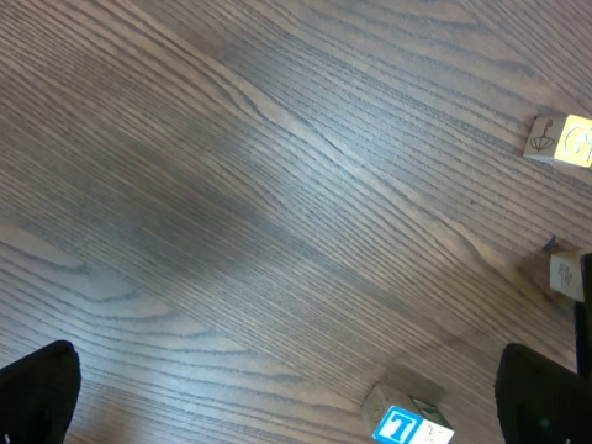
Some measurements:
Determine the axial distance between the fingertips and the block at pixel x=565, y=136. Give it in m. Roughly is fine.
0.20 m.
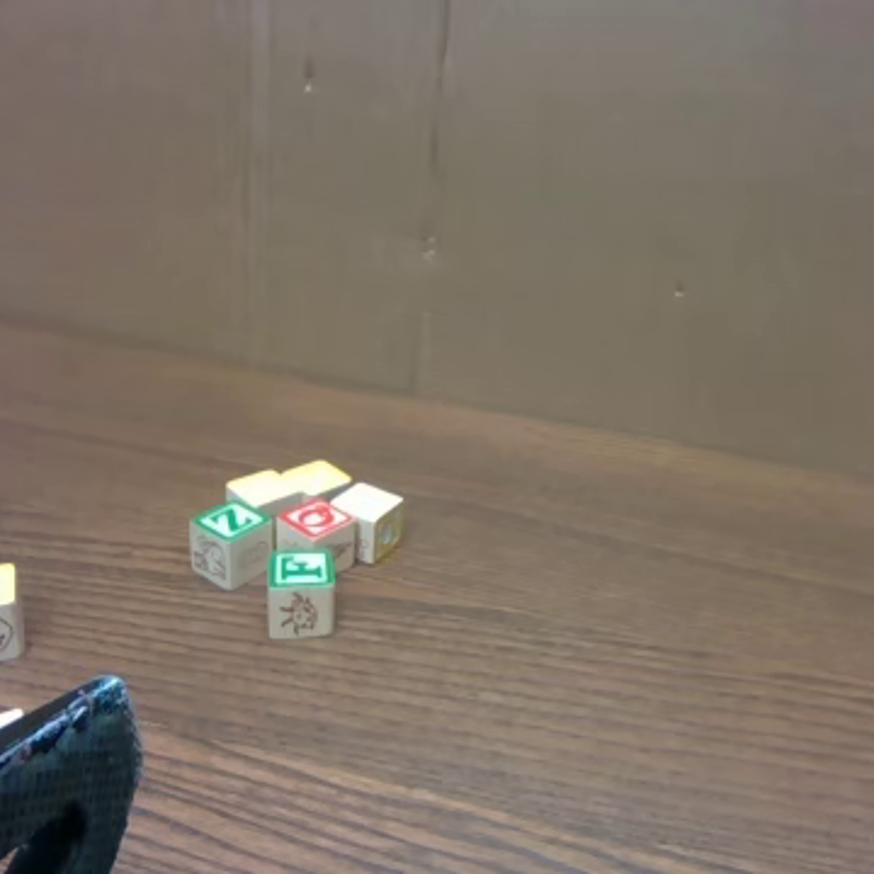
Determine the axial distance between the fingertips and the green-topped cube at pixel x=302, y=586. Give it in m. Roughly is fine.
0.23 m.
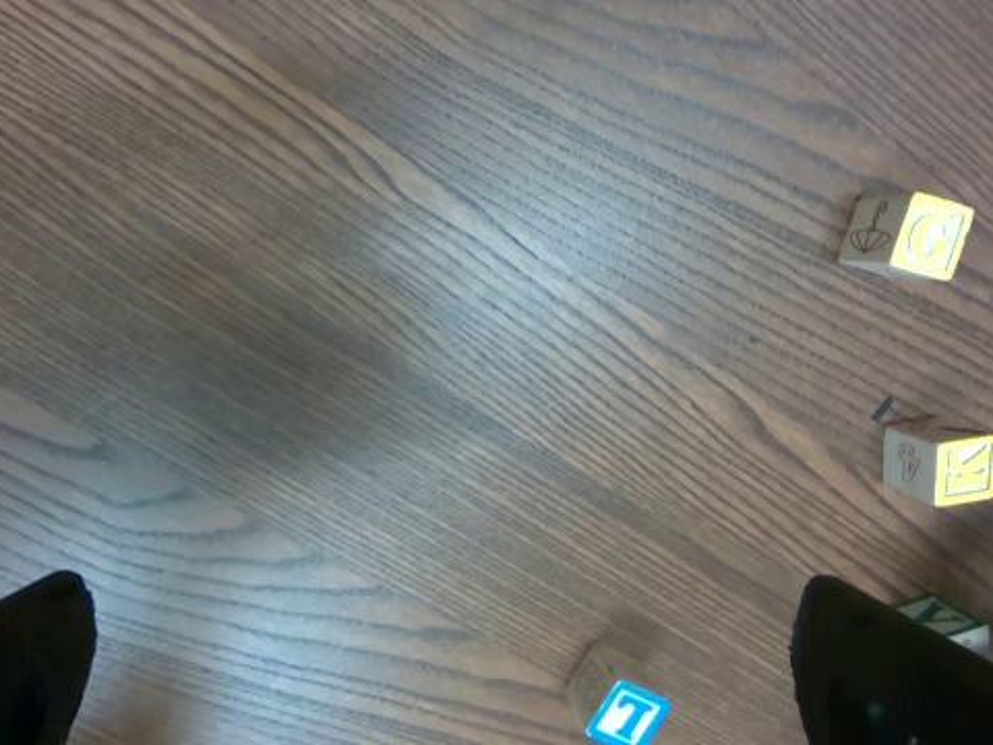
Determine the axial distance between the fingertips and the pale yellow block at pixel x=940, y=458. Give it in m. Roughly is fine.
0.17 m.
